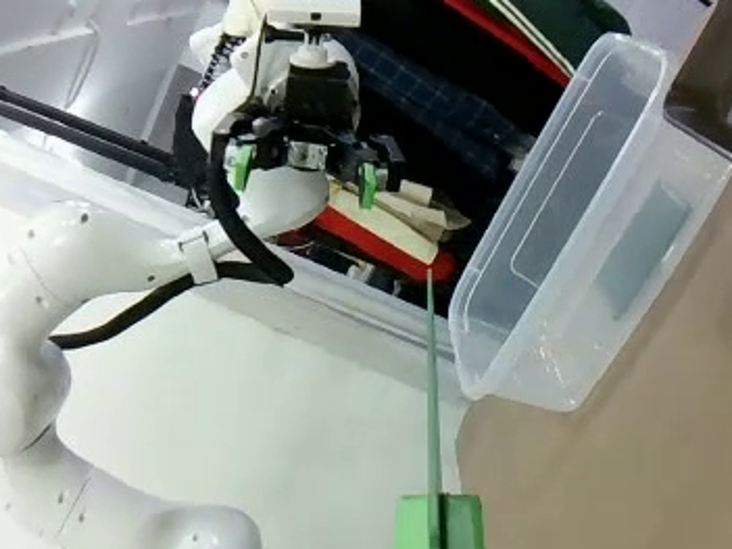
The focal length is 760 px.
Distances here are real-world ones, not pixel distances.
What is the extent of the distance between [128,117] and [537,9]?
13.698ft

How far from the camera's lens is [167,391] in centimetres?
190.0

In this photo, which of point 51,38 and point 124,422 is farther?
point 51,38

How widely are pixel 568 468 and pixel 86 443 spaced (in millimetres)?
1676

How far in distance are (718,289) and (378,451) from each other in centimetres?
152.5

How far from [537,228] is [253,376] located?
1273 mm

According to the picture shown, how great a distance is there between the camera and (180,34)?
5592 mm

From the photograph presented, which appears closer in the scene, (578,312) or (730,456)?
(730,456)

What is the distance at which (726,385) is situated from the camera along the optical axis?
0.460 metres

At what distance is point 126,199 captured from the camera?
2039mm

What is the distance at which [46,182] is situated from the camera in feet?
6.461

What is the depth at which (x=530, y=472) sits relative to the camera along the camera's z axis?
2.219 ft

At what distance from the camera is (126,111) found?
504.0 centimetres

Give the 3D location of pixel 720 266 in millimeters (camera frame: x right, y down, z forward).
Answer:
(266, -9, 525)

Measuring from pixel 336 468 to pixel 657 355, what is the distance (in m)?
1.516

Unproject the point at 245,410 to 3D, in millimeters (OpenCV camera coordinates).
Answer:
(-316, 347, 1917)

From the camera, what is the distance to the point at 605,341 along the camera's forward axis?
606 mm

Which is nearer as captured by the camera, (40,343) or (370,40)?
(40,343)

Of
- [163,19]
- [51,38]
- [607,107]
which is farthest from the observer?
[163,19]

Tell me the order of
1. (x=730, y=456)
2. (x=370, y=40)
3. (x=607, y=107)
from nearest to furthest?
(x=730, y=456), (x=607, y=107), (x=370, y=40)

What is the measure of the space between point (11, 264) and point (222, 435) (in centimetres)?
129.0

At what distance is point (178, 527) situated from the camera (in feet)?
2.705

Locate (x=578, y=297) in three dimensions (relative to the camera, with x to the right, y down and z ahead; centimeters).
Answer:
(16.6, 1.7, 57.3)
